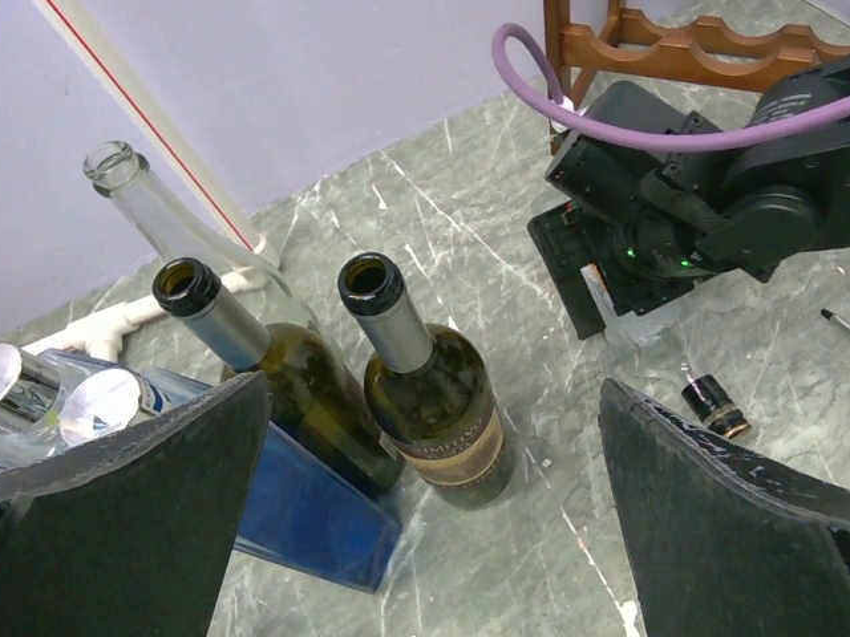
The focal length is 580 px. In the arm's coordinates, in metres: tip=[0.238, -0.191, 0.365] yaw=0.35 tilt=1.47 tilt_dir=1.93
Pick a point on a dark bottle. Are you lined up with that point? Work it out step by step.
Dark bottle: at (319, 412)
Going straight down, the gripper lands at: (518, 592)
Error right in the picture ≈ -0.112 m
Error up in the picture ≈ 0.084 m
Picture right, in the arm's axes = (cos(yaw), sin(yaw)) = (cos(0.35), sin(0.35)) = (0.939, 0.343)
Picture up, in the arm's axes = (-sin(yaw), cos(yaw)) = (-0.343, 0.939)
Move = error right × picture right + error up × picture up = -0.112 × (0.939, 0.343) + 0.084 × (-0.343, 0.939) = (-0.134, 0.040) m
New position = tip + move = (0.238, -0.191) + (-0.134, 0.040) = (0.104, -0.151) m
Length of the move = √((-0.134)² + 0.040²) = 0.140 m
Lined up (within 0.02 m)? 0.140 ≥ 0.02, so no
